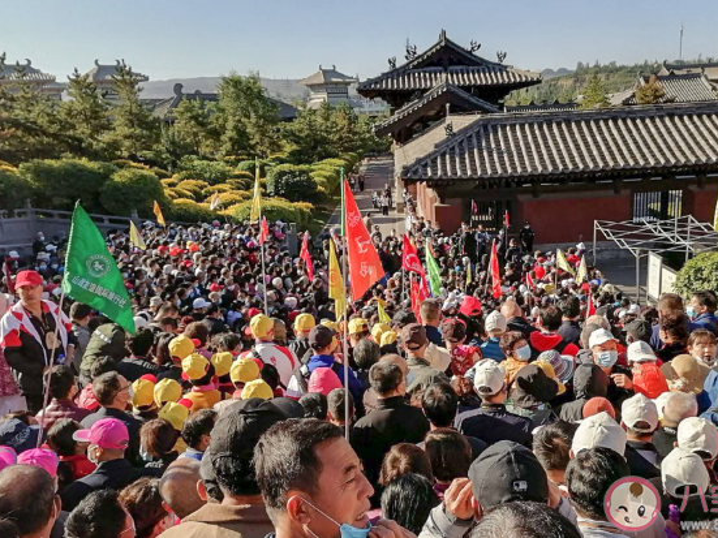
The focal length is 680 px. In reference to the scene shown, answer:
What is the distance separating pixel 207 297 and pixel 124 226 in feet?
47.4

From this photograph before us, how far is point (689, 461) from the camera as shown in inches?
133

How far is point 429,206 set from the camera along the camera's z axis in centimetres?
1907

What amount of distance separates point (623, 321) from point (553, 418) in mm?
4125

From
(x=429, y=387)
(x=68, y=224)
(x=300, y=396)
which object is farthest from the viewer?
(x=68, y=224)

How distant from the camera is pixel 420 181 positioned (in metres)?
15.8

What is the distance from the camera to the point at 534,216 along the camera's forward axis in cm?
1704

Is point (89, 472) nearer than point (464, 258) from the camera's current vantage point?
Yes

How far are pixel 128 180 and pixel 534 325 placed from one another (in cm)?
1972

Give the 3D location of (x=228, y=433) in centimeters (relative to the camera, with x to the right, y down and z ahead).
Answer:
(-52, 66, 272)

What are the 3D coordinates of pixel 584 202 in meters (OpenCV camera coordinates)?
(5.62, -1.66, 17.05)

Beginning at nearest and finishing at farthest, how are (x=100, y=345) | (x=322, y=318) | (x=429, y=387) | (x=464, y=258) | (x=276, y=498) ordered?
(x=276, y=498) → (x=429, y=387) → (x=100, y=345) → (x=322, y=318) → (x=464, y=258)

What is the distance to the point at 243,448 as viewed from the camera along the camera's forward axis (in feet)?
8.85

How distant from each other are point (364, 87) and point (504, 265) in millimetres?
16974

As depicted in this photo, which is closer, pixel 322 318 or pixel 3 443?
pixel 3 443

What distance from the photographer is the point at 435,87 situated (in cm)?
2698

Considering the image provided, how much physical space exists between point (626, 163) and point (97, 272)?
13.8 m

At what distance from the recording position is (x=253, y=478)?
268 centimetres

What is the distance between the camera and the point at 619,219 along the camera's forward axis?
56.0 ft

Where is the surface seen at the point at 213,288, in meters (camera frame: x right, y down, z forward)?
(-2.43, 0.33, 11.36)

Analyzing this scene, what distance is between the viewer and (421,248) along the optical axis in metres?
16.7

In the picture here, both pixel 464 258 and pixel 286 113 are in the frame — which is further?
pixel 286 113

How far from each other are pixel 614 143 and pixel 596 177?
117cm
